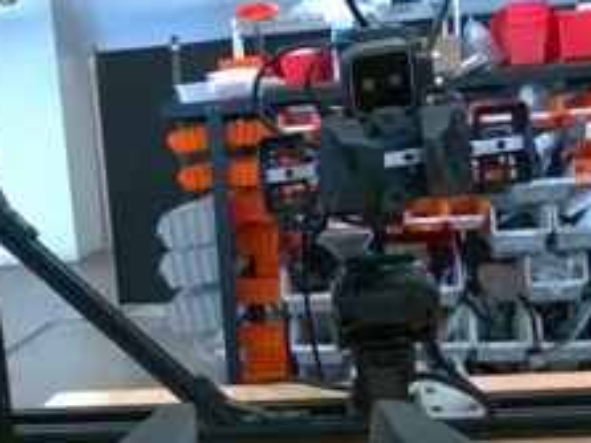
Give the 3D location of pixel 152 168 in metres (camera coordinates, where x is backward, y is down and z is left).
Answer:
(-4.375, -0.264, 0.736)

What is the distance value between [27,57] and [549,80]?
3.23 meters

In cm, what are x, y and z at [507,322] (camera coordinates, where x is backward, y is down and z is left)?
(-250.1, 29.0, -59.1)

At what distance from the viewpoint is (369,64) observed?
623 mm

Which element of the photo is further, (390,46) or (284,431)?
(284,431)

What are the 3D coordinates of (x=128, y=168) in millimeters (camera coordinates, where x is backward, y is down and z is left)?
(-4393, -266, 862)

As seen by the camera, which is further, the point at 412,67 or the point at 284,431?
the point at 284,431

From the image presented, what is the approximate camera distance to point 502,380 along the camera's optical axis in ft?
2.84

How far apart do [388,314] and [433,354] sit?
77mm

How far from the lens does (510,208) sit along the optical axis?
2404mm

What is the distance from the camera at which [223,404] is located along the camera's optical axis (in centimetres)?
76.5

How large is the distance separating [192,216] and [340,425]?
7.501 ft

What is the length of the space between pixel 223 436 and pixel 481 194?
309 millimetres

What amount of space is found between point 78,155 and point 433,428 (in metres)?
4.81

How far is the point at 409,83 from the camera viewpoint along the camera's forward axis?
0.62m

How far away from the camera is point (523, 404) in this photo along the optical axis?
2.555ft

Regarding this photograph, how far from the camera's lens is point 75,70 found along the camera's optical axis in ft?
15.54

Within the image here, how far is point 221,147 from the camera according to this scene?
2.83 meters

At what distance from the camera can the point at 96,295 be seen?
0.75 m

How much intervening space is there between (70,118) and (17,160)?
1.238 feet
